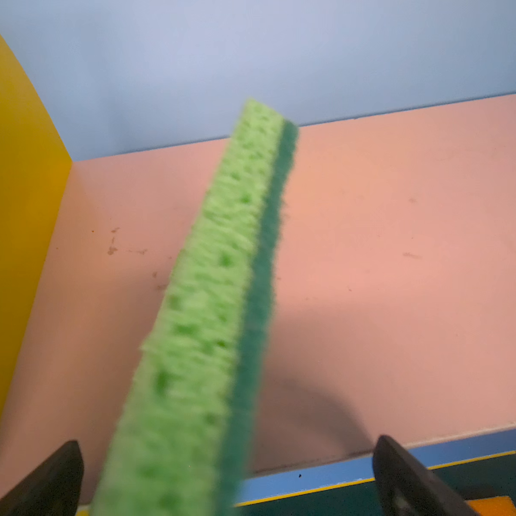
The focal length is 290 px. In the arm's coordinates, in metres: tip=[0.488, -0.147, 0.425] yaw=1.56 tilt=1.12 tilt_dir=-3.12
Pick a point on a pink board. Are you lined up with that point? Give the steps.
Pink board: at (445, 268)
Where the gripper would land if it went straight down: (224, 458)
Error right in the picture ~ 0.105 m
Error up in the picture ~ 0.071 m
Picture right, in the arm's axes = (cos(yaw), sin(yaw)) = (cos(1.56), sin(1.56)) = (0.011, 1.000)
Picture up, in the arm's axes = (-sin(yaw), cos(yaw)) = (-1.000, 0.011)
Move = error right * picture right + error up * picture up = 0.105 * (0.011, 1.000) + 0.071 * (-1.000, 0.011) = (-0.070, 0.106) m
Goal = tip + move = (0.488, -0.147) + (-0.070, 0.106) = (0.418, -0.041) m
Distance to move = sqrt((-0.070)**2 + 0.106**2) = 0.127 m
Lined up (within 0.02 m)? 0.127 >= 0.02, so no
